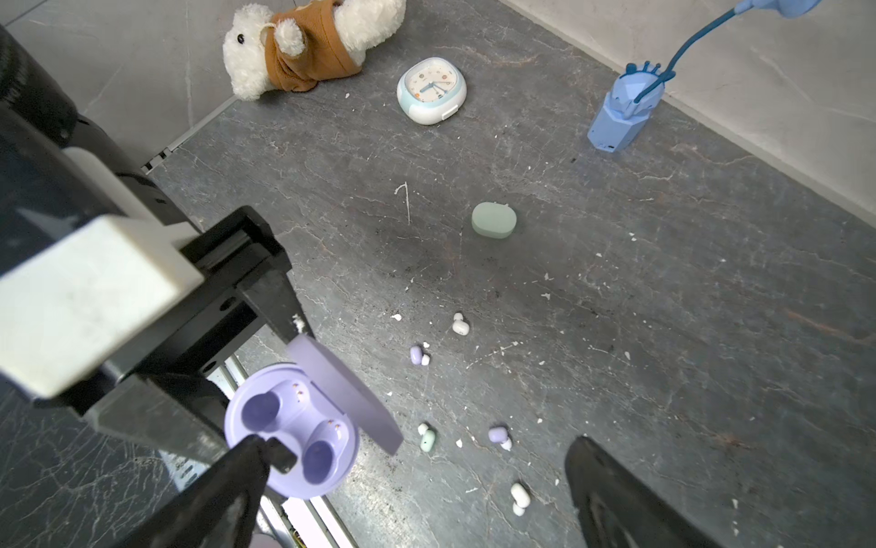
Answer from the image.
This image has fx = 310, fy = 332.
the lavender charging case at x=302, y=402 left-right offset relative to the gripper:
5.0 cm left
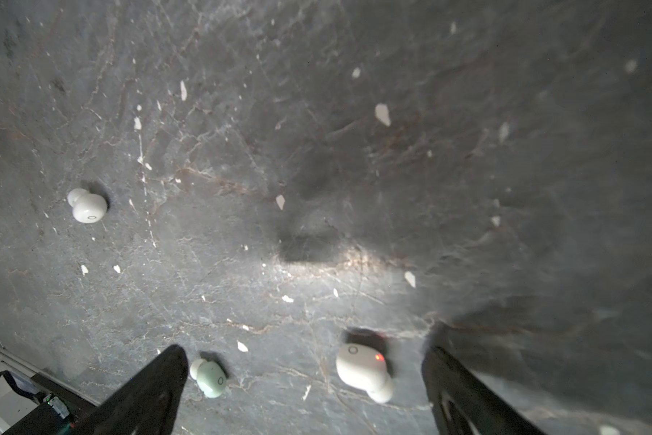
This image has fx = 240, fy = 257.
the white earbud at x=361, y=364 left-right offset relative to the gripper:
2.4 cm right
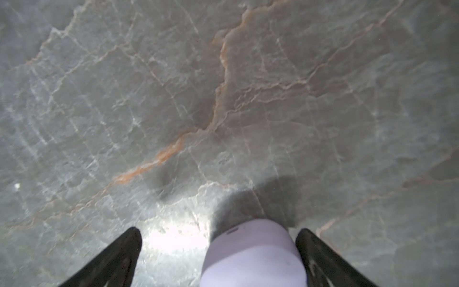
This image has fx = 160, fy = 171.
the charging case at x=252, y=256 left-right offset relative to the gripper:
1.7 cm right
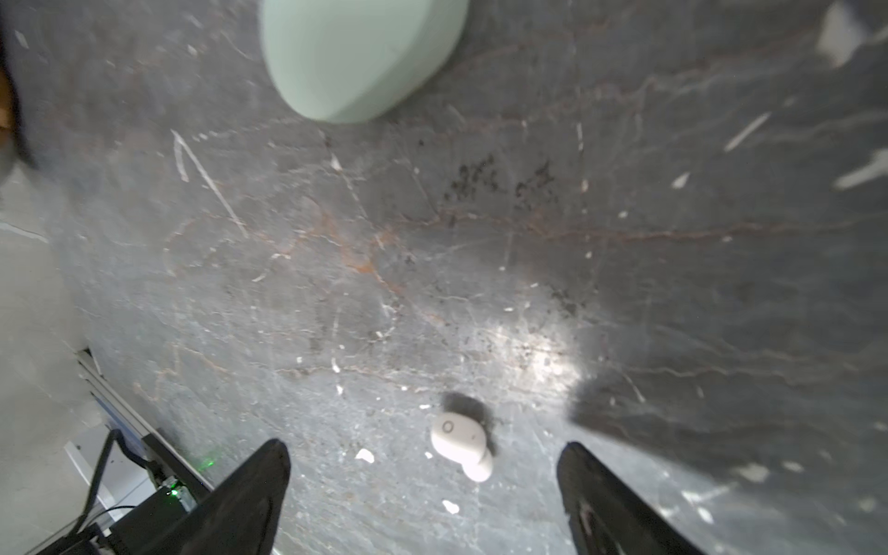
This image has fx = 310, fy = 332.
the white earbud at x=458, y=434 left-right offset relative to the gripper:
1.4 cm right
